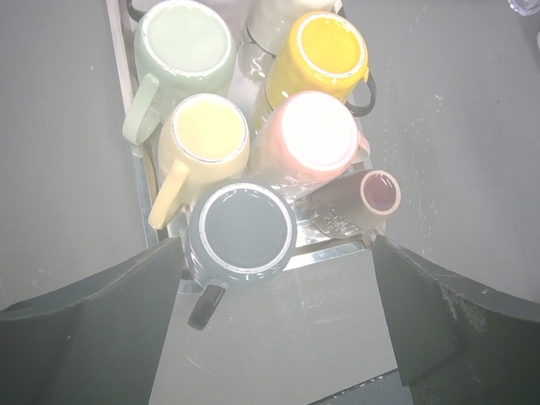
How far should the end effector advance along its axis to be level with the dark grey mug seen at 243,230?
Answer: approximately 0.062 m
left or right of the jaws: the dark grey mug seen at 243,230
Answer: left
